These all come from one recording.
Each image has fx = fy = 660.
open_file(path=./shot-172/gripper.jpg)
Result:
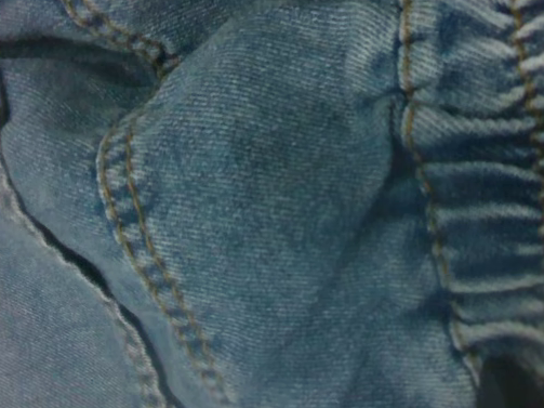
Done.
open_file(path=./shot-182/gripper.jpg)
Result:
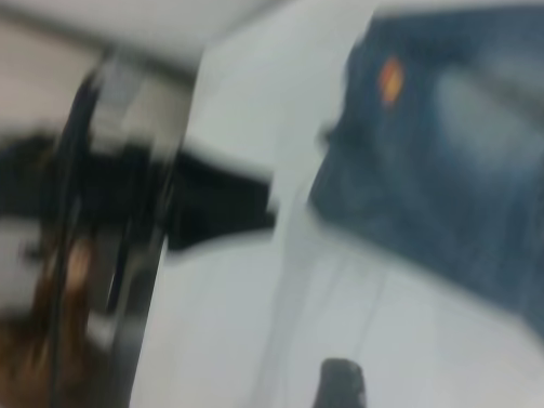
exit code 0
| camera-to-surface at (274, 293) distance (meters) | 0.645 |
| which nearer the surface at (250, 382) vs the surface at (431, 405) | surface at (431, 405) |
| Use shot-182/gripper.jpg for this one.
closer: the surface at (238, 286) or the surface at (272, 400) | surface at (272, 400) |
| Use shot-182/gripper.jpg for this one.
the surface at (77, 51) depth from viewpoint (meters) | 1.085 |
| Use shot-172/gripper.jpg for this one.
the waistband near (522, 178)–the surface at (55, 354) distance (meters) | 0.149 |
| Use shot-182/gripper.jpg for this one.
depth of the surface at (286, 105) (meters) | 0.707 |
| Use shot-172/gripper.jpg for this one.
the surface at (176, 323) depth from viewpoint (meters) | 0.138 |
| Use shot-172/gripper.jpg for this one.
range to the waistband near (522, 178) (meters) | 0.110 |
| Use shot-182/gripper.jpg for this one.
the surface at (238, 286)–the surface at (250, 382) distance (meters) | 0.115 |
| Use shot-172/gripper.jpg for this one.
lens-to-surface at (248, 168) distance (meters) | 0.126 |
